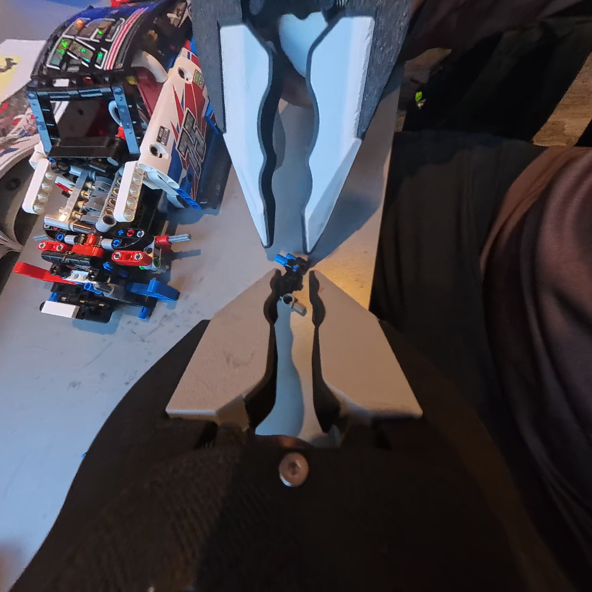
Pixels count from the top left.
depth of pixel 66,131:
185 millimeters
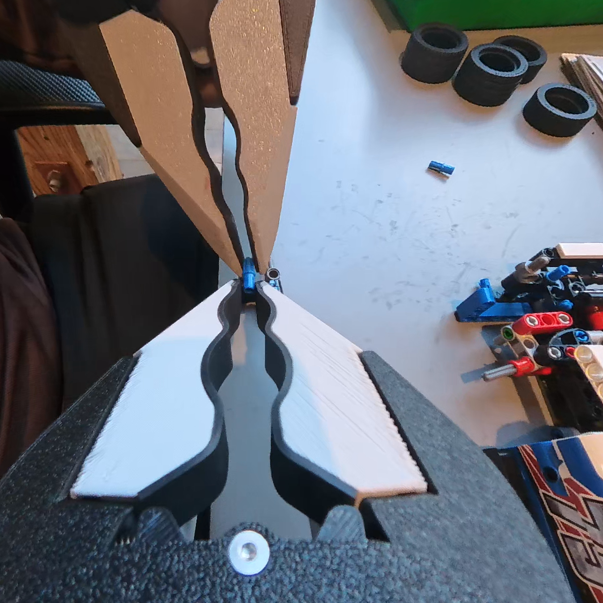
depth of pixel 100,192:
313 millimeters
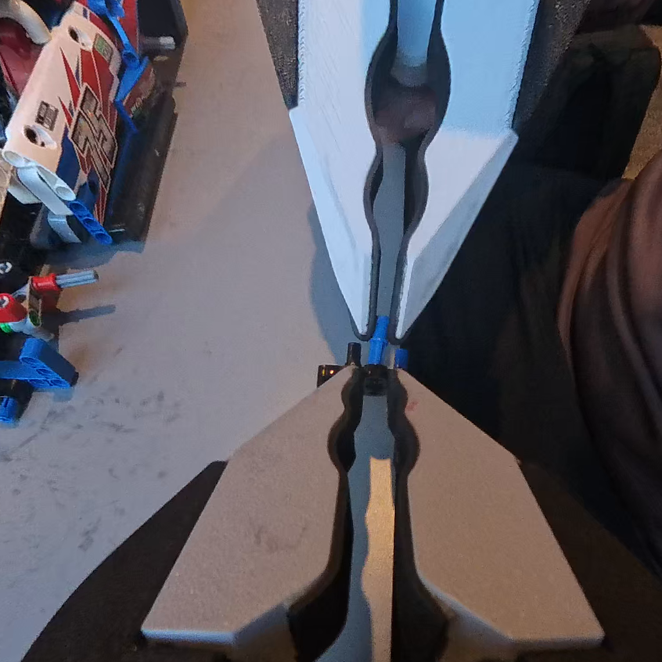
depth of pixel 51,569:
155 millimeters
